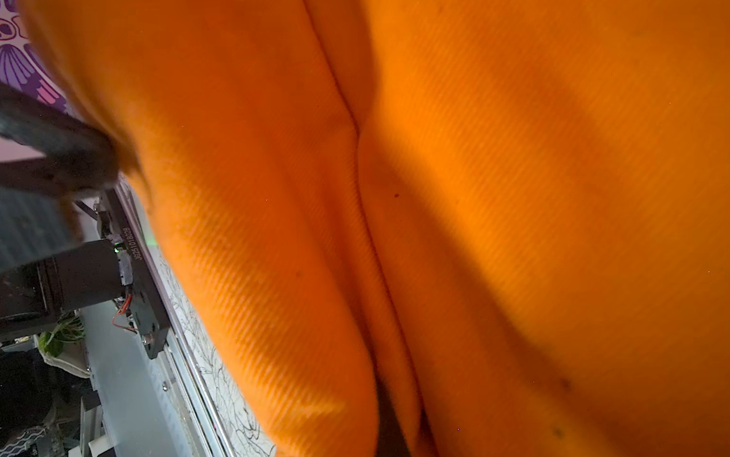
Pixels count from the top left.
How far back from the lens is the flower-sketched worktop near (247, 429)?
Roughly 9.1 in from the viewpoint.
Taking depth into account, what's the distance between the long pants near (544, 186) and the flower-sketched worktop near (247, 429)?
approx 9.9 in
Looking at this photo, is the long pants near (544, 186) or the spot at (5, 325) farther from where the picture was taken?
That would be the spot at (5, 325).
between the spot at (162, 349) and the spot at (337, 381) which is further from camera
The spot at (162, 349) sits farther back.
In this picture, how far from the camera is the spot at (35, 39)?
Close to 2.8 in.
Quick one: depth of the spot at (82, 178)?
3.2 in or so.
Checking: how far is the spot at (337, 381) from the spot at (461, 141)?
Straight line: 2.0 in.
